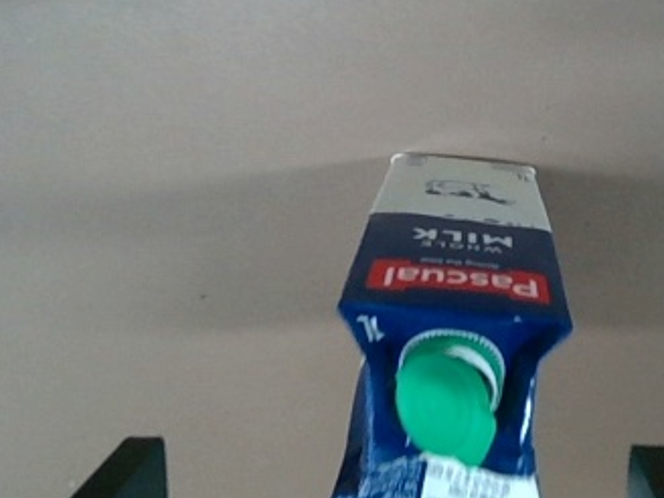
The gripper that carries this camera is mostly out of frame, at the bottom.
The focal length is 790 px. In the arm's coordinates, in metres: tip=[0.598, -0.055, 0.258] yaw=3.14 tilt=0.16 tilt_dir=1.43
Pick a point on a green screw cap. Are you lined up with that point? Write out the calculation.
Green screw cap: at (452, 369)
Going straight down, the gripper lands at: (414, 366)
Offset right in the picture: about 0.010 m
Offset up in the picture: about -0.001 m
Picture right, in the arm's axes = (cos(yaw), sin(yaw)) = (cos(3.14), sin(3.14)) = (-1.000, 0.002)
Picture up, in the arm's axes = (-sin(yaw), cos(yaw)) = (-0.002, -1.000)
Move = offset right * picture right + offset up * picture up = 0.010 * (-1.000, 0.002) + (-0.001) * (-0.002, -1.000) = (-0.010, 0.001) m
New position = tip + move = (0.598, -0.055) + (-0.010, 0.001) = (0.588, -0.054) m
Distance to move = sqrt((-0.010)^2 + 0.001^2) = 0.010 m
Lined up (within 0.02 m)? 0.010 < 0.02, so yes
